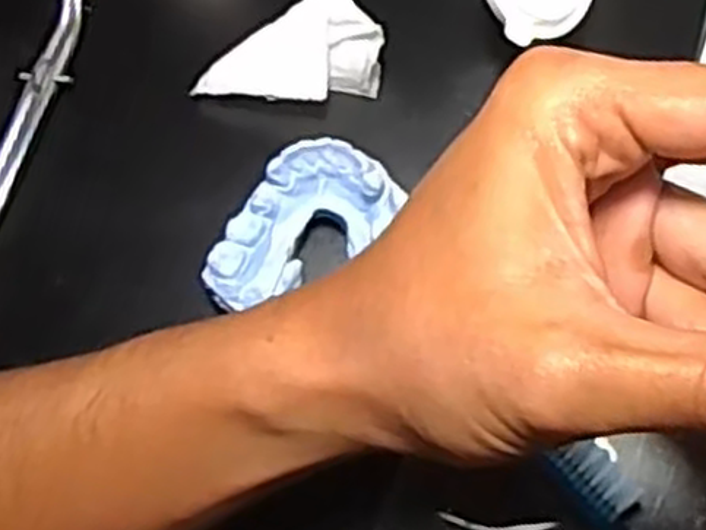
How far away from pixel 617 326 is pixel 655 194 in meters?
0.051

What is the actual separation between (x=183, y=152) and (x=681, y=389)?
22.1 cm

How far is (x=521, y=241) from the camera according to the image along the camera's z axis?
8.53 inches

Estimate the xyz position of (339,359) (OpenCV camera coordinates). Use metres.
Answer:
(-0.003, 0.021, 0.232)

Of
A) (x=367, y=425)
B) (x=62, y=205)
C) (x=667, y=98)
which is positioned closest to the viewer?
(x=667, y=98)

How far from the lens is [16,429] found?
0.253 metres

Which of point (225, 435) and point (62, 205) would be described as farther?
point (62, 205)

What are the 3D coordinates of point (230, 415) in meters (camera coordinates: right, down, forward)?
(-0.027, 0.034, 0.243)

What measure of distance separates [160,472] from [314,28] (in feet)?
0.506

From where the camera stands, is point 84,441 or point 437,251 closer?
point 437,251

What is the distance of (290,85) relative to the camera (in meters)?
0.346

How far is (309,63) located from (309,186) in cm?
4.1

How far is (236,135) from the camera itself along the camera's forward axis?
1.211 ft

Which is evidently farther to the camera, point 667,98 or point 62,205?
point 62,205

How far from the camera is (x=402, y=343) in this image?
0.222 metres

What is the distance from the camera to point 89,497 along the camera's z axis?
0.255m

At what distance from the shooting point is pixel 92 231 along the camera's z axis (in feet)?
1.179

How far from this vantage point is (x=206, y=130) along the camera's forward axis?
1.204 ft

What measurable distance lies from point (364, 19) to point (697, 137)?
15.1cm

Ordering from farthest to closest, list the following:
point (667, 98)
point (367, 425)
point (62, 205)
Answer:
point (62, 205) > point (367, 425) > point (667, 98)

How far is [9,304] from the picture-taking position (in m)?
0.354

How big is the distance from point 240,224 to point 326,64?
0.059 m

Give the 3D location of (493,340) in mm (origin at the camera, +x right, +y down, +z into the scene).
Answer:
(28, 15, 205)
